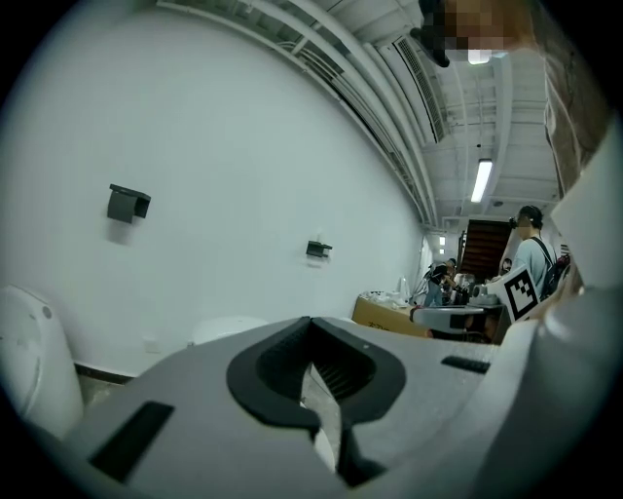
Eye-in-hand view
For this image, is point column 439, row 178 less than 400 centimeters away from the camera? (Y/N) Y.
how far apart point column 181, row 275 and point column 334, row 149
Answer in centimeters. 145.4 centimeters.
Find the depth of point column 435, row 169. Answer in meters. 1.995 meters.
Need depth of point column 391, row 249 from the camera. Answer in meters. 2.201 meters.
